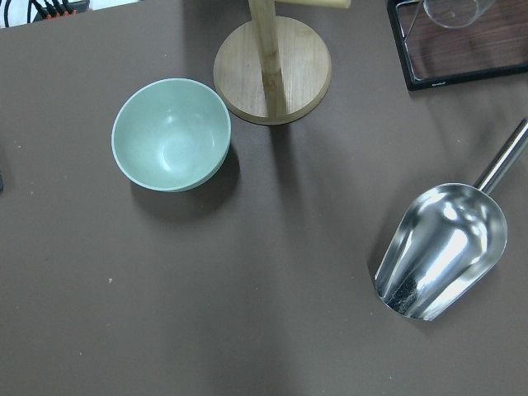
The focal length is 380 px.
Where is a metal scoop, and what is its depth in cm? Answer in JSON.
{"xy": [442, 252], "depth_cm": 39.6}
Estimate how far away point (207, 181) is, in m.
0.462
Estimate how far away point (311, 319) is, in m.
0.411
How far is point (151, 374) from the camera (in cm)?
41.1
